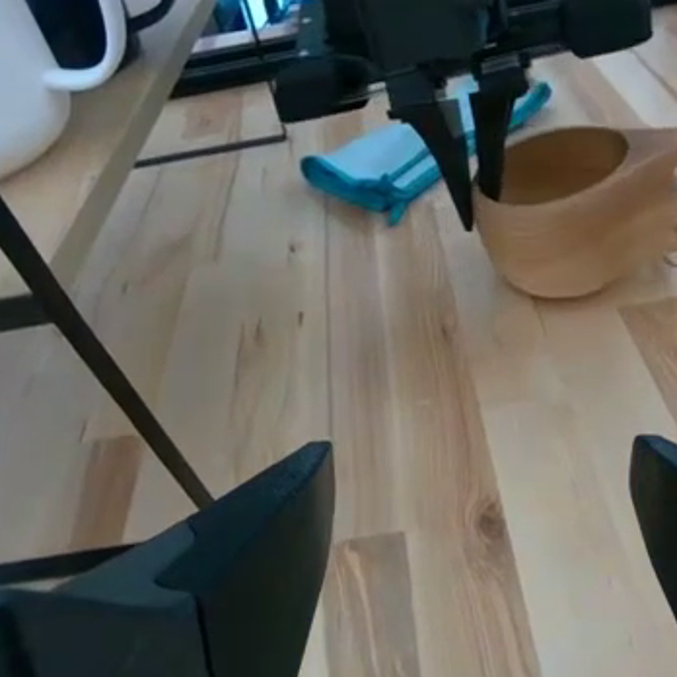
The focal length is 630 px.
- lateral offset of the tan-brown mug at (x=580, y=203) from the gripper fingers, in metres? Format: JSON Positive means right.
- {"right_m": 0.068}
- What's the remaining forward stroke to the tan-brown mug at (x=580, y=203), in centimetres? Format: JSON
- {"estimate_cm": 22.2}
